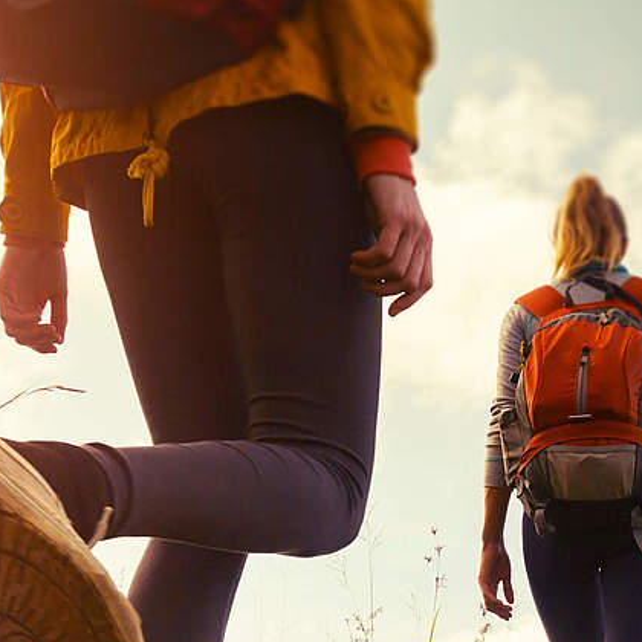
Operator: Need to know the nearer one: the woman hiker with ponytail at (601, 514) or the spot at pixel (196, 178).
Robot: The spot at pixel (196, 178)
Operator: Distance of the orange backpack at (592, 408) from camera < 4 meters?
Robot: Yes
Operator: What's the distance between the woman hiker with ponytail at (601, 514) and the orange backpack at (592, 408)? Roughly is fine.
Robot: Around 0.2 meters
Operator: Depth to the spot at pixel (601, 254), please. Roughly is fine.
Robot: Around 2.9 meters
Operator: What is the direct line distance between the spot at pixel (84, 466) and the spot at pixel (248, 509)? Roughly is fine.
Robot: Around 0.2 meters
